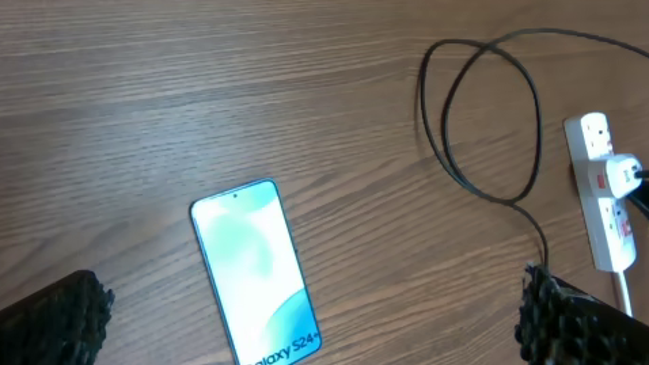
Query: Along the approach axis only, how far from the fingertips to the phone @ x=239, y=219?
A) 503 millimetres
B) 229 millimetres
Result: B) 229 millimetres
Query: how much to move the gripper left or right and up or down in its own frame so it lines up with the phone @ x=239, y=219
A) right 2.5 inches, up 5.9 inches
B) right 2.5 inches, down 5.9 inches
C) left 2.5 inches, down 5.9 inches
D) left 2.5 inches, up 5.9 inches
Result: C) left 2.5 inches, down 5.9 inches
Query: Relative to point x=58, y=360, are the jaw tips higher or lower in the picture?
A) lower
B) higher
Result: B) higher
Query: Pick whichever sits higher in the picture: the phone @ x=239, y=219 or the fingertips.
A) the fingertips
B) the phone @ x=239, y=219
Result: B) the phone @ x=239, y=219
